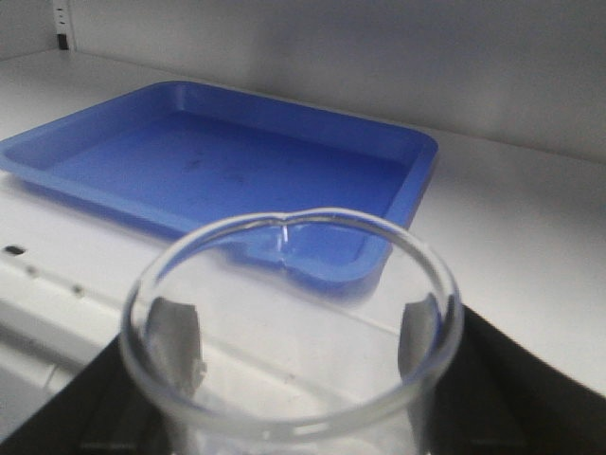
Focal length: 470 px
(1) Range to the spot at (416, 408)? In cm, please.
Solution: I'd say 8.0 centimeters.
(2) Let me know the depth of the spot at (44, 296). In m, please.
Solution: It's roughly 0.289 meters from the lens.
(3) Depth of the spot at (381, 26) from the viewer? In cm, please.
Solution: 54.7 centimeters from the camera.
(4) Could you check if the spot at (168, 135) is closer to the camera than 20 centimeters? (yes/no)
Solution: no
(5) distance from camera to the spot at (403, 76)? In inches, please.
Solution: About 22.1 inches.
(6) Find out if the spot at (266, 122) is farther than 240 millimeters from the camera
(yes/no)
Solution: yes
